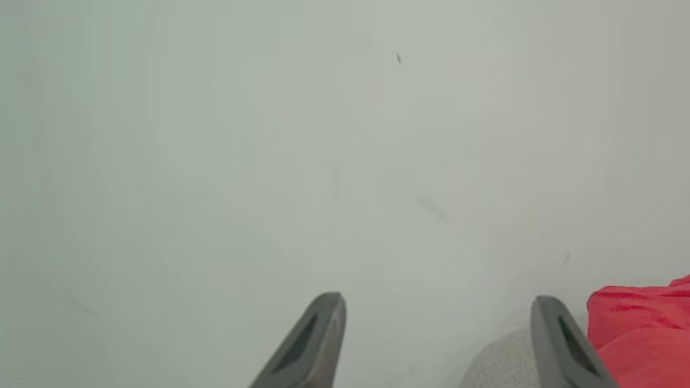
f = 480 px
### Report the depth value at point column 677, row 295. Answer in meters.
0.262

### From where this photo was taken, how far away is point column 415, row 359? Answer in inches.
23.6

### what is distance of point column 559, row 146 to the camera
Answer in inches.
20.6

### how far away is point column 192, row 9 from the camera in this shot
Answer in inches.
20.9

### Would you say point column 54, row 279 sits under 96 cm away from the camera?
Yep

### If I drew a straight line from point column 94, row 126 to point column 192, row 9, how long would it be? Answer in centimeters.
16.0

